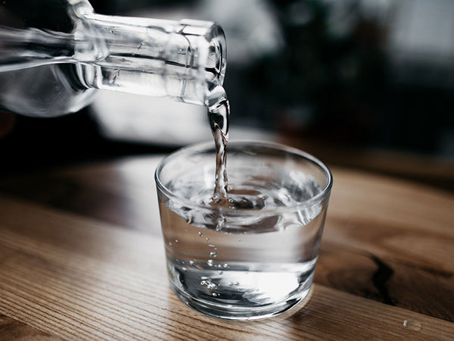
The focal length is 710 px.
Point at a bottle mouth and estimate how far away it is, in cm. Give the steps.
Pixel: (206, 50)
Edge pixels: (196, 20), (218, 85)
Span in pixels = √((218 - 196)² + (85 - 20)²) = 69 px
Actual span ≈ 3.0 cm
Distance = focal length × actual span / span in pixels = 710 × 3.0 / 69 = 30.9 cm
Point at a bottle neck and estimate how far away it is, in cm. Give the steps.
Pixel: (150, 56)
Edge pixels: (74, 48), (224, 64)
Span in pixels = √((224 - 74)² + (64 - 48)²) = 151 px
Actual span ≈ 6.8 cm
Distance = focal length × actual span / span in pixels = 710 × 6.8 / 151 = 32.0 cm
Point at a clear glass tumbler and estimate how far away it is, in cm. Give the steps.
Pixel: (244, 229)
Edge pixels: (222, 317), (262, 143)
Span in pixels = √((262 - 222)² + (317 - 143)²) = 179 px
Actual span ≈ 8.4 cm
Distance = focal length × actual span / span in pixels = 710 × 8.4 / 179 = 33.3 cm
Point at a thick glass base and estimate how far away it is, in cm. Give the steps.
Pixel: (240, 310)
Edge pixels: (176, 295), (305, 302)
Span in pixels = √((305 - 176)² + (302 - 295)²) = 129 px
Actual span ≈ 6.1 cm
Distance = focal length × actual span / span in pixels = 710 × 6.1 / 129 = 33.6 cm
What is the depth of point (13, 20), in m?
0.338
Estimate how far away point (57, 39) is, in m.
0.343
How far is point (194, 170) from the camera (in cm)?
38.3
